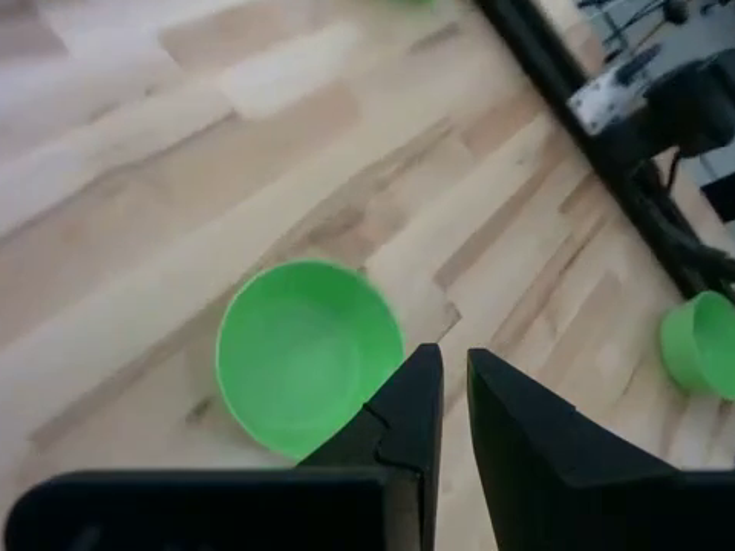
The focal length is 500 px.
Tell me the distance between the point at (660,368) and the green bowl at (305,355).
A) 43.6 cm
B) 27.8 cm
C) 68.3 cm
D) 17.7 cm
A)
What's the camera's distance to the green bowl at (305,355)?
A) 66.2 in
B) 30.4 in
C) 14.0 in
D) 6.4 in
C)
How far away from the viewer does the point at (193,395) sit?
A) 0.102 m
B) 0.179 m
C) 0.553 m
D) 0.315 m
D)
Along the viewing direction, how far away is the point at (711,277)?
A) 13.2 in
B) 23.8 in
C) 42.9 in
B)
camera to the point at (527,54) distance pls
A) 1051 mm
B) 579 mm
B)
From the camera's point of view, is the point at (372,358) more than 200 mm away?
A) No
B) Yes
B)
